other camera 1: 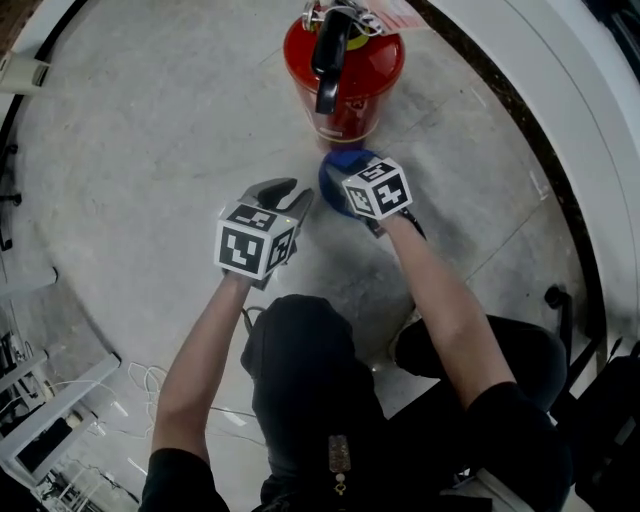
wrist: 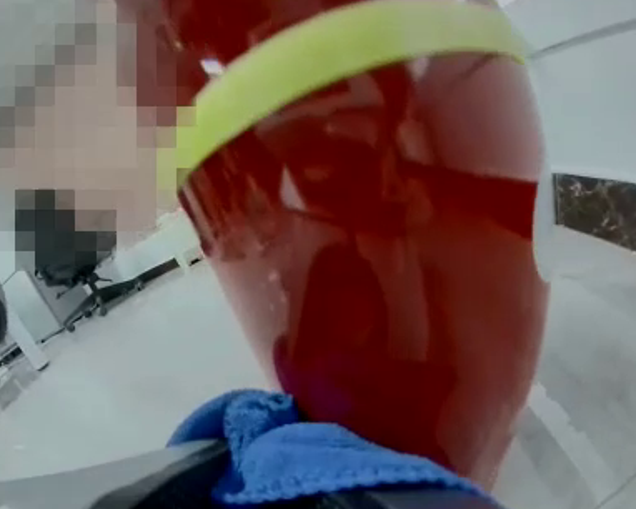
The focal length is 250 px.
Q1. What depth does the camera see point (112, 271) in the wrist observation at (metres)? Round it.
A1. about 1.8 meters

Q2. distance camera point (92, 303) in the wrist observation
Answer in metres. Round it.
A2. about 1.5 meters

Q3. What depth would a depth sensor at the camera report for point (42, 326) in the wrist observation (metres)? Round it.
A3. about 1.3 meters

